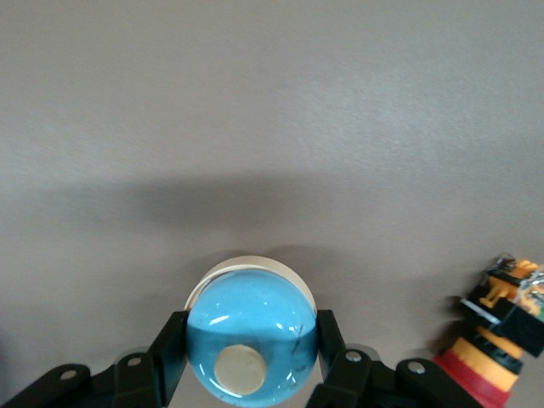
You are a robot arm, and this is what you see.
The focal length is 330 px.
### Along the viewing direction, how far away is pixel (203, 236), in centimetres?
Approx. 19.0 centimetres.

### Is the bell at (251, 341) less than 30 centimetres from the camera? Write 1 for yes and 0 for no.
1

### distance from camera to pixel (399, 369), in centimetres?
Approx. 10.4 centimetres.

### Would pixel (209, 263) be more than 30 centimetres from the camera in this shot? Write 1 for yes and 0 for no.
0

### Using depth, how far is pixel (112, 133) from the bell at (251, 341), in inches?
Approx. 5.5 inches.

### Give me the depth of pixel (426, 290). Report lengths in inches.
Approx. 7.3 inches.

